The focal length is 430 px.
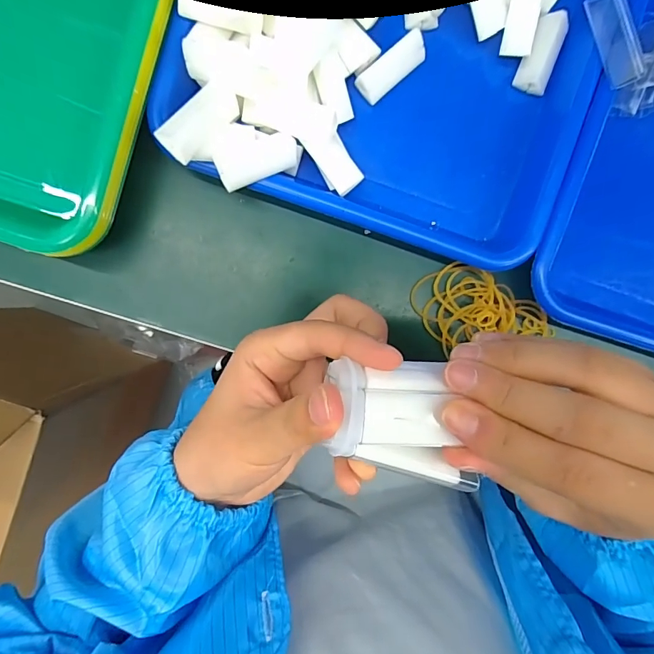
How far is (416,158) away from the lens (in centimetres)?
28.8

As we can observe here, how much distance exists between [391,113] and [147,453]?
252 mm

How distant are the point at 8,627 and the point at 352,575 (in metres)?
0.202

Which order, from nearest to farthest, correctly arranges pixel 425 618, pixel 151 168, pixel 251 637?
pixel 251 637 → pixel 425 618 → pixel 151 168

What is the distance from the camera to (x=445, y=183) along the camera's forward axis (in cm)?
29.0

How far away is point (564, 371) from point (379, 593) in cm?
16.1

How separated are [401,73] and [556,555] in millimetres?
299

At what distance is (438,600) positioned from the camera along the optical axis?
235mm

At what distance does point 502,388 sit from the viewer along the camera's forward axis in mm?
157

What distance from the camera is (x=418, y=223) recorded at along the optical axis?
0.939 ft

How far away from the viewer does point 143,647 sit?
22.7 centimetres

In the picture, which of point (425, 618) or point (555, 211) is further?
point (555, 211)

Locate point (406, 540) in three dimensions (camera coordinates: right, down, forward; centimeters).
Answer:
(5.1, 13.6, 27.5)

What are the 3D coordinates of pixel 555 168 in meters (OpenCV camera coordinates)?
(0.143, -0.099, 0.268)

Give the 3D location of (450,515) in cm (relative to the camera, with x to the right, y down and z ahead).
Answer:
(8.7, 13.4, 30.5)

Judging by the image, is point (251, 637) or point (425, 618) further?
point (425, 618)

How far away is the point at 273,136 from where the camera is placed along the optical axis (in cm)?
25.4

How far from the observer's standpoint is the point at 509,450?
0.152 meters

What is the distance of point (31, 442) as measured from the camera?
1.554ft

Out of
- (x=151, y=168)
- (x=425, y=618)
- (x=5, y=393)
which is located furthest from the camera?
(x=5, y=393)

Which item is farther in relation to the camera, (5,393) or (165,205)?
(5,393)

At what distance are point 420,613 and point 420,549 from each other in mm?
46

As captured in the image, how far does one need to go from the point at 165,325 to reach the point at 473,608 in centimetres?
24.8
